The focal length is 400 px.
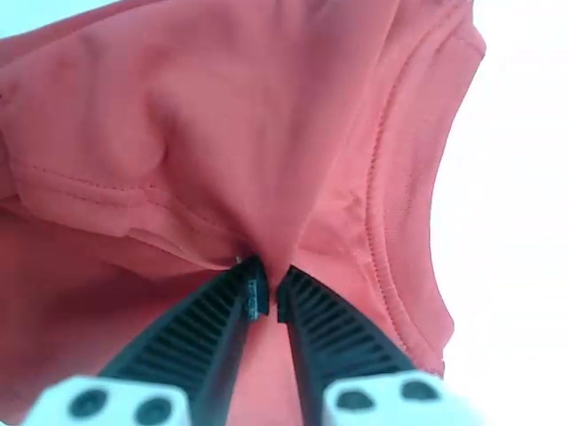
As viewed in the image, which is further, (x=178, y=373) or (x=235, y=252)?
(x=235, y=252)

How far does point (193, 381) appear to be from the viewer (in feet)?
0.267

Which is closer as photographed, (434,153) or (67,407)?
(67,407)

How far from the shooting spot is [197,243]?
0.472 ft

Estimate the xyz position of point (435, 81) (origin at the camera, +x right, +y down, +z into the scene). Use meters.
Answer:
(0.049, -0.045, 0.137)

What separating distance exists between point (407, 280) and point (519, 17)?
0.329 ft

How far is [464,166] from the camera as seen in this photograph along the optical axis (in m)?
0.152

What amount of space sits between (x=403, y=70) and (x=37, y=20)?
125 millimetres

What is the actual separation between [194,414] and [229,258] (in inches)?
2.92

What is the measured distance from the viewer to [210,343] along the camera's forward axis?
0.092 metres

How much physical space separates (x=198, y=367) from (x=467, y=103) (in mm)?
124

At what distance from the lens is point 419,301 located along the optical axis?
0.162m

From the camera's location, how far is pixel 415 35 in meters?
0.129

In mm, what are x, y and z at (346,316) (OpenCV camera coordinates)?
(14, 26, 102)

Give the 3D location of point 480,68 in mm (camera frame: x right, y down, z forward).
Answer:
(65, -50, 140)

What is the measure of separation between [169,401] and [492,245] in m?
0.139

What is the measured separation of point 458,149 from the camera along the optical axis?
0.150 metres

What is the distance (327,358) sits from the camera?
88mm

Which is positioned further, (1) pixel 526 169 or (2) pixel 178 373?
(1) pixel 526 169

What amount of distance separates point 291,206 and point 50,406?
0.280 feet

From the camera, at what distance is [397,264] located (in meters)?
0.157
